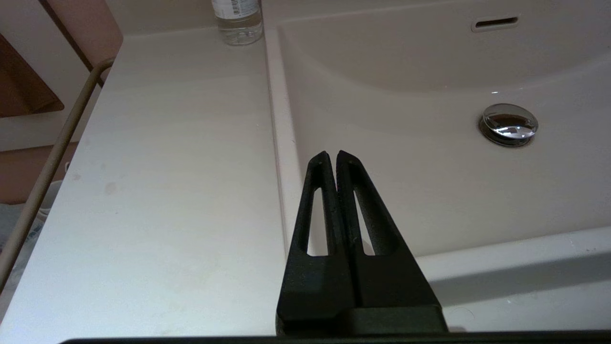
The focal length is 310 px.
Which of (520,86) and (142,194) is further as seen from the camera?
(520,86)

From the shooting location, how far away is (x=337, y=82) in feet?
1.445

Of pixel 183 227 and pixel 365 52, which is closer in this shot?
pixel 183 227

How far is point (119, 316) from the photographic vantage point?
24.6 centimetres

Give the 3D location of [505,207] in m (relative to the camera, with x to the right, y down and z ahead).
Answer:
(0.205, 0.031, 0.317)

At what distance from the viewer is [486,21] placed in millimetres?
403

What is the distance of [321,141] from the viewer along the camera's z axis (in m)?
0.362

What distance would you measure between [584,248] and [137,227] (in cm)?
35.2

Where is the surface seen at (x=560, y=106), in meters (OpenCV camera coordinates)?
(0.332, -0.093, 0.402)

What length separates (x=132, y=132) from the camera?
37.7 centimetres

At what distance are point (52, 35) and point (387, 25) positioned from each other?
548mm

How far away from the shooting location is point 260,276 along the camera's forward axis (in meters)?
0.259

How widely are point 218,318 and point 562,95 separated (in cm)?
49.8

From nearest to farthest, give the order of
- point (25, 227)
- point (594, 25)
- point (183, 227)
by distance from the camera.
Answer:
point (183, 227)
point (25, 227)
point (594, 25)

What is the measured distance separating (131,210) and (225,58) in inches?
10.62

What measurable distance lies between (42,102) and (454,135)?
0.748 metres

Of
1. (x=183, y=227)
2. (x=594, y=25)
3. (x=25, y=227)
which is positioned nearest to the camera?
(x=183, y=227)

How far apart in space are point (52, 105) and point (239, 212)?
1.911 ft

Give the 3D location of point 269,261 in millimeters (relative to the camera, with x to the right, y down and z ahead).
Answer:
(-31, 72, 267)

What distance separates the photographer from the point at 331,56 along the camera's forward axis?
424 millimetres

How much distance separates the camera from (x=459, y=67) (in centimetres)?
43.1

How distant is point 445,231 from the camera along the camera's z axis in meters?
0.303

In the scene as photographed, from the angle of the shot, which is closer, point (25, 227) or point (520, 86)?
point (25, 227)
